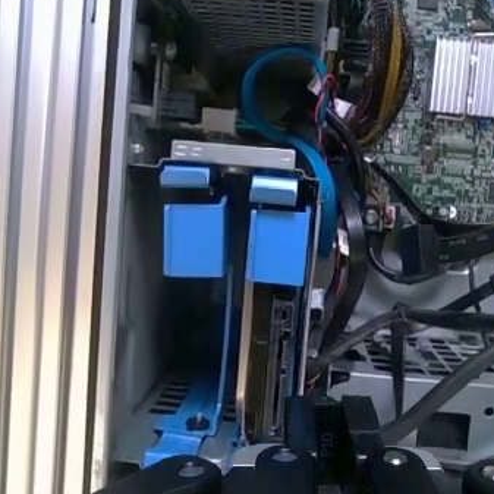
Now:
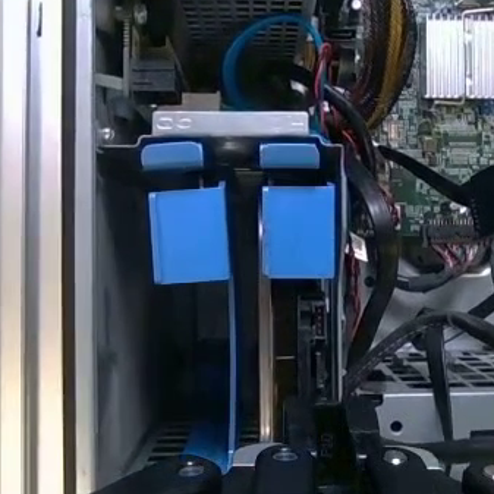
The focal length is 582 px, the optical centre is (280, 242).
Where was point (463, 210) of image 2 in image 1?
[453, 215]
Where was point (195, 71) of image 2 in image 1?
[220, 78]
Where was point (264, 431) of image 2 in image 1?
[239, 395]
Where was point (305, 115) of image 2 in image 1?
[293, 152]
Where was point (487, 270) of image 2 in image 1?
[466, 271]
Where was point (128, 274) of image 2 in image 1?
[147, 258]
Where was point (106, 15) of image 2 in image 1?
[142, 50]
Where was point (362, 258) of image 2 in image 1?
[346, 254]
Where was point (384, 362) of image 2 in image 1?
[364, 343]
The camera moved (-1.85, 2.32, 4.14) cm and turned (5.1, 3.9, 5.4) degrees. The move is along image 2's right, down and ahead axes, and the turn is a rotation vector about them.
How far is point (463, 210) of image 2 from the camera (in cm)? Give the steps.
Match in image 1: (453, 215)
Lens distortion: small
Corrected for the turn = (453, 215) rotated by (-5.1, -3.9, -5.4) degrees = (410, 253)
Parallax in x = 410 - 463 = -53 px
Pixels from centre = 410 - 280 = 130 px
Depth = (focal length * move right - pixels from centre * move ahead) / parallax = (582 * (-1.85) - 130 * 4.14) / (-53) = (-1076.7 - 538.2) / (-53) = -1614.9 / (-53) = 30.5 cm
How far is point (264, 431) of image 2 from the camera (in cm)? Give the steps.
Match in image 1: (239, 395)
Lens distortion: small
Corrected for the turn = (239, 395) rotated by (-5.1, -3.9, -5.4) degrees = (215, 458)
Parallax in x = 215 - 264 = -49 px
Pixels from centre = 215 - 280 = -65 px
Depth = (focal length * move right - pixels from centre * move ahead) / parallax = (582 * (-1.85) - (-65) * 4.14) / (-49) = (-1076.7 - (-269.1)) / (-49) = -807.6 / (-49) = 16.5 cm
